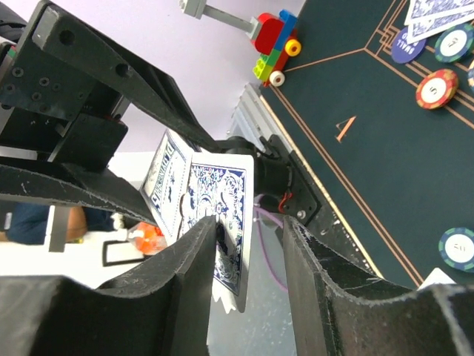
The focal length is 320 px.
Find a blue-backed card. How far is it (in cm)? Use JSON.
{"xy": [162, 189], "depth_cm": 21.5}
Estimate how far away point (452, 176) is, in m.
0.335
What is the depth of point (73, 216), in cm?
153.9
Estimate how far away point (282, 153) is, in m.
0.596
